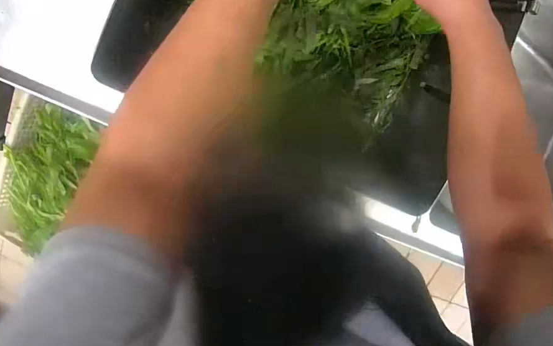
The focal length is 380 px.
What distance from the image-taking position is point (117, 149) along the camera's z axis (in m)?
0.27

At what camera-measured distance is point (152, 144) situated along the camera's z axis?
0.26 meters

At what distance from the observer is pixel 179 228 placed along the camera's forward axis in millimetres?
261

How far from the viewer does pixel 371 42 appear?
697mm

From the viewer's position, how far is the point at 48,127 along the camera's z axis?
59.5cm

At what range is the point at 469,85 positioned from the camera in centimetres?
29.6

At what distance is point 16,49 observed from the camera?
39.1cm
